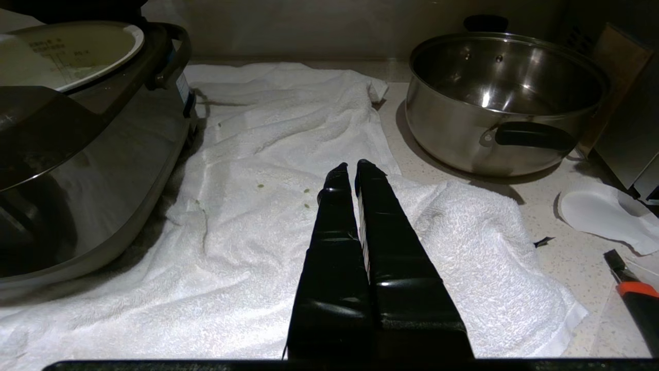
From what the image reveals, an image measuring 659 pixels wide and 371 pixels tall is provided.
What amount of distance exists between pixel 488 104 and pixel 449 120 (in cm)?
16.9

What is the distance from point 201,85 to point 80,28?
0.651 feet

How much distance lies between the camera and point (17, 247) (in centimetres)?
27.4

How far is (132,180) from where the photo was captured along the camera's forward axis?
1.106 feet

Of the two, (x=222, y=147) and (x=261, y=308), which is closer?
(x=261, y=308)

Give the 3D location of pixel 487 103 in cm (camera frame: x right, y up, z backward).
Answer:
(25.9, 13.8, -53.7)

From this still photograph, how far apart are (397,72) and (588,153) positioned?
34.6cm

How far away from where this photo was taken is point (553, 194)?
1.441ft

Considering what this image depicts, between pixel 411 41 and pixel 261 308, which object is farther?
pixel 411 41

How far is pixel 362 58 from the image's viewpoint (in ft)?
2.191

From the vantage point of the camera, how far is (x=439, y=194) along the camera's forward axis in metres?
0.348

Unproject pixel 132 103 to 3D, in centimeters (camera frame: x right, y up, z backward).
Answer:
(-19.5, 8.6, -33.5)

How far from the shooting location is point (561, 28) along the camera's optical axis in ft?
1.840

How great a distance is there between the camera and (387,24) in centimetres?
62.1

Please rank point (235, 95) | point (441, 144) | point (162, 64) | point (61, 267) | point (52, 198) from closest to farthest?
point (52, 198), point (61, 267), point (162, 64), point (441, 144), point (235, 95)

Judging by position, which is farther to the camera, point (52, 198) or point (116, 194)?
point (116, 194)

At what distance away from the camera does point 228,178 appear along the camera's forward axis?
1.487 feet

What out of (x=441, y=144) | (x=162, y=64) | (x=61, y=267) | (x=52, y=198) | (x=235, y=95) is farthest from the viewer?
(x=235, y=95)

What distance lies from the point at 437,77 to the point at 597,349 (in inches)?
16.05

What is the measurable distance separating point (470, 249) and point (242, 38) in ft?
1.917

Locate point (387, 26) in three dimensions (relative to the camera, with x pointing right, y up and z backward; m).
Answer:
(0.113, 0.305, -0.624)

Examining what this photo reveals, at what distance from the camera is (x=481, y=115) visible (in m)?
0.388

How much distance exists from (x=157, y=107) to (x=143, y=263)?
0.176 m
